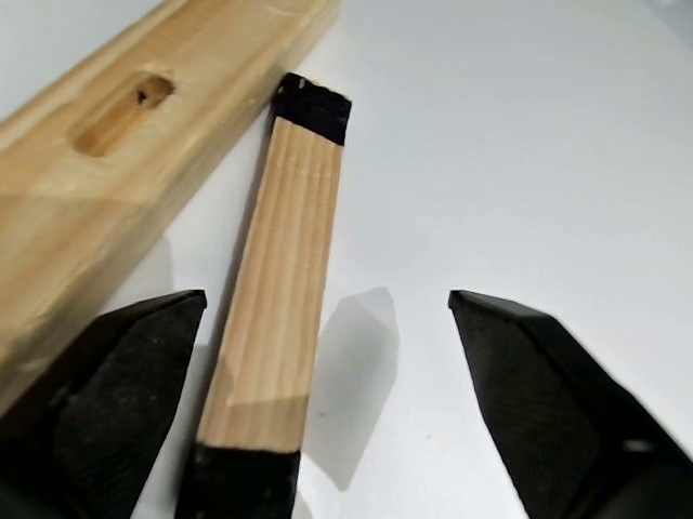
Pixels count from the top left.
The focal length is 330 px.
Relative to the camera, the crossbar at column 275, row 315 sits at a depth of 10.0 centimeters.
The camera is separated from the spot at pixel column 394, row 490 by 10.4 centimeters.
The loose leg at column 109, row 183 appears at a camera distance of 8.9 centimeters.
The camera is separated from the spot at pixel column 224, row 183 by 12.6 centimeters.
